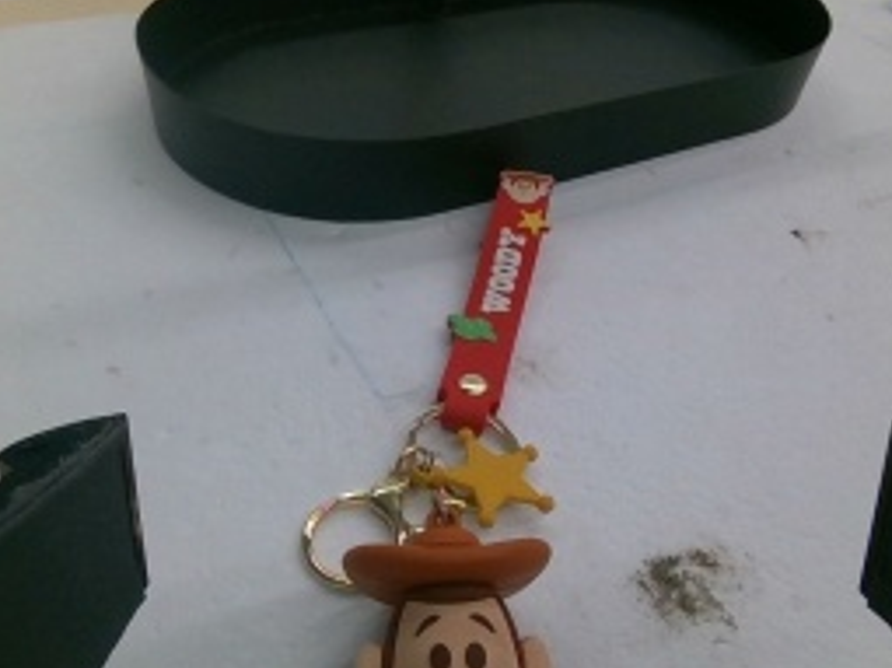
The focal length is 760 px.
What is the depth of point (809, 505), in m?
0.19
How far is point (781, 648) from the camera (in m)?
0.17
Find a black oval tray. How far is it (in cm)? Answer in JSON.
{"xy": [351, 99], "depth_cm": 30.7}
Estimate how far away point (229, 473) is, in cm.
18.8
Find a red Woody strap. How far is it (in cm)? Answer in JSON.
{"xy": [484, 327], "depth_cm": 21.8}
